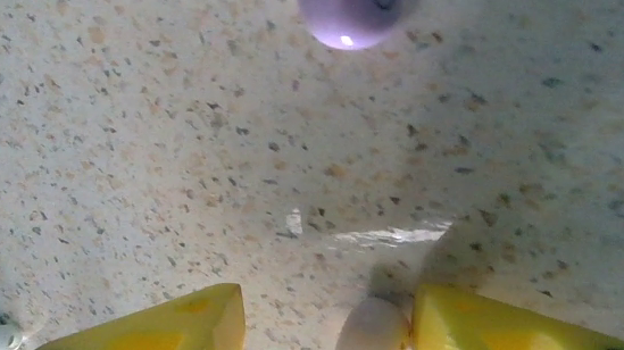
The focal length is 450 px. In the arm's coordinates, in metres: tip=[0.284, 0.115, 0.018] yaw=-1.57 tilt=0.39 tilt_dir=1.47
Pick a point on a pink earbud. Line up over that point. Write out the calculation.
Pink earbud: at (371, 344)
Spot straight below the gripper: (343, 276)
Offset right in the picture ≈ 0.009 m
Offset up in the picture ≈ -0.007 m
Picture right, in the arm's axes = (cos(yaw), sin(yaw)) = (cos(-1.57), sin(-1.57)) = (0.001, -1.000)
Picture up, in the arm's axes = (-sin(yaw), cos(yaw)) = (1.000, 0.001)
Move = offset right × picture right + offset up × picture up = 0.009 × (0.001, -1.000) + (-0.007) × (1.000, 0.001) = (-0.007, -0.009) m
New position = tip + move = (0.284, 0.115) + (-0.007, -0.009) = (0.277, 0.106) m
Length of the move = √((-0.007)² + (-0.009)²) = 0.011 m
Already lined up (within 0.02 m)? 0.011 < 0.02, so yes
